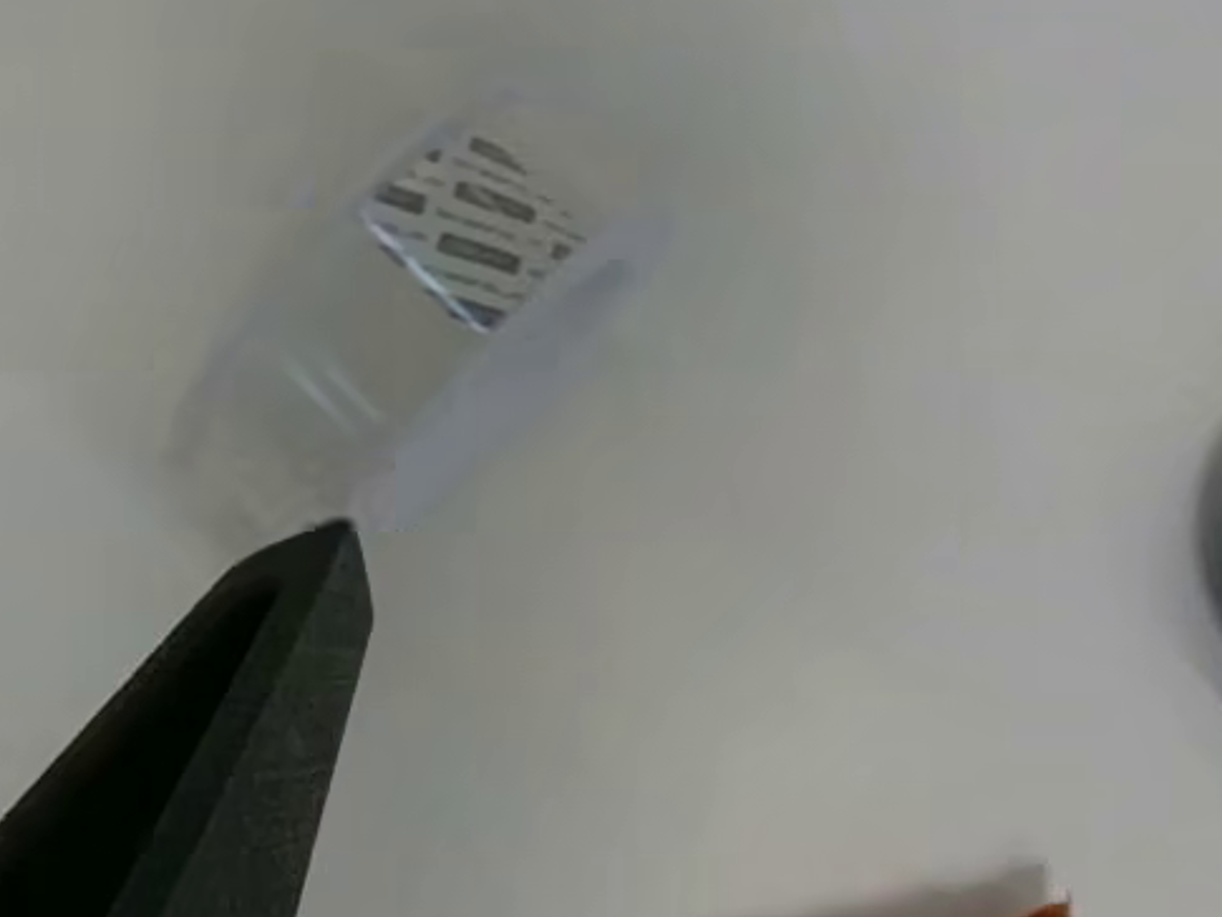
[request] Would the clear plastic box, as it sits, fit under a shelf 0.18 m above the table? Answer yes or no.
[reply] Yes.
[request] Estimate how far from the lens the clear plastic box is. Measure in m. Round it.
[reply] 0.27
